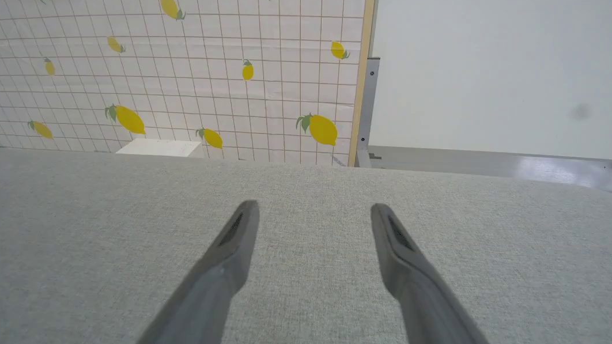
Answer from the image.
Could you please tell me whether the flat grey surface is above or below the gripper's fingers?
Below the gripper's fingers
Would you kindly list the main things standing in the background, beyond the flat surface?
Lemon-patterned panel, wooden strip, grey metal post, plain white panel
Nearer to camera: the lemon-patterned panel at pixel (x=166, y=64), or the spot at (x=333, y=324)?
The spot at (x=333, y=324).
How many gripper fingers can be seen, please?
Two
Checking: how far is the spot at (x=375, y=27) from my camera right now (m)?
Roughly 0.796 metres.
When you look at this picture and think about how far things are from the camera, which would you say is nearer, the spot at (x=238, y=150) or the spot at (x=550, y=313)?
The spot at (x=550, y=313).
